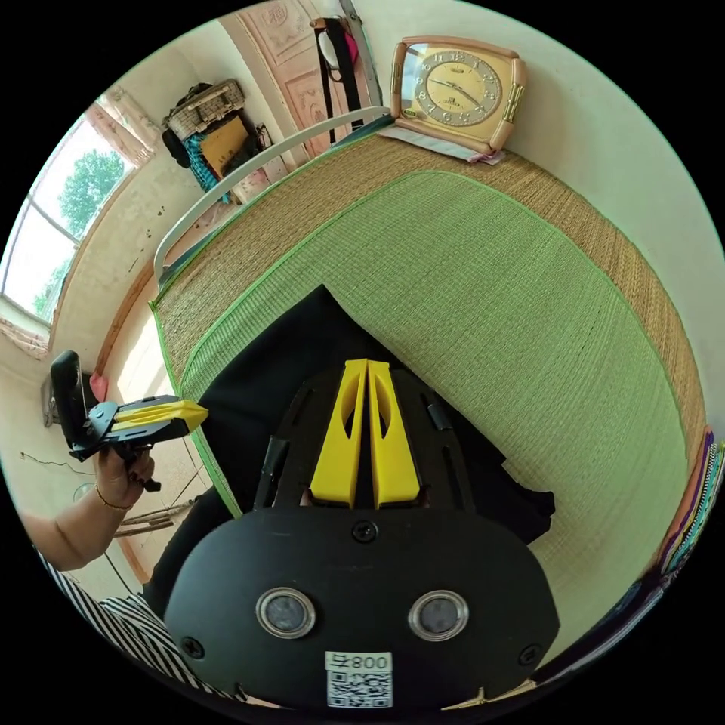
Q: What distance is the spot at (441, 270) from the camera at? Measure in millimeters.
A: 290 mm.
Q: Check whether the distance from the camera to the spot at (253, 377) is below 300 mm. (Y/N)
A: Y.
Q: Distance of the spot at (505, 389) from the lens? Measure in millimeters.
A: 239 mm.
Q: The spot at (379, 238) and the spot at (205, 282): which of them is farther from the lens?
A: The spot at (205, 282).
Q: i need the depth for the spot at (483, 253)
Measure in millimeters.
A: 284 mm.
